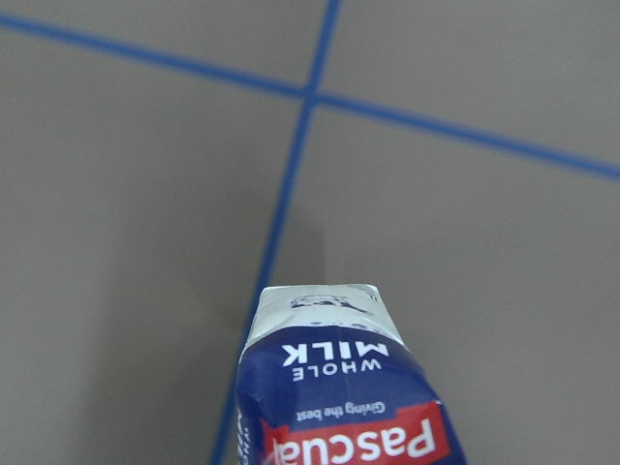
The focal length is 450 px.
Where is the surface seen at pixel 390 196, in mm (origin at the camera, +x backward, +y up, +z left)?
(-358, 31, -64)

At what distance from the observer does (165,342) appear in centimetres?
34.5

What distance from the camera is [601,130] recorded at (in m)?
0.367

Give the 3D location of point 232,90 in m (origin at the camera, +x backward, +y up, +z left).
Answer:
(-0.358, 0.115, 0.062)

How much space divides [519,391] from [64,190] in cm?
38.9

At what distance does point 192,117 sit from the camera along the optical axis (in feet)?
1.169

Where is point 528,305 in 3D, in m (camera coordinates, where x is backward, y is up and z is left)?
(-0.357, -0.056, -0.172)

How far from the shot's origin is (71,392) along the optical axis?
0.340 meters

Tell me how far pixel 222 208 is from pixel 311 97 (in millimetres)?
114

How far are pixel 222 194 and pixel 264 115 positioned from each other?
0.233 ft

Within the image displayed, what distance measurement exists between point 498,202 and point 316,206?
14.6 cm

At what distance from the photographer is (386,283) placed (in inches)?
13.96

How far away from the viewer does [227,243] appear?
1.153ft

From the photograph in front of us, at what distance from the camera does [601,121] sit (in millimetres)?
367

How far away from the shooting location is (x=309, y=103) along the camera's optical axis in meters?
0.359

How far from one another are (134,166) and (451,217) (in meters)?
0.254

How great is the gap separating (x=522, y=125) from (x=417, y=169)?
94 millimetres

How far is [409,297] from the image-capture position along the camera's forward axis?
1.163 ft
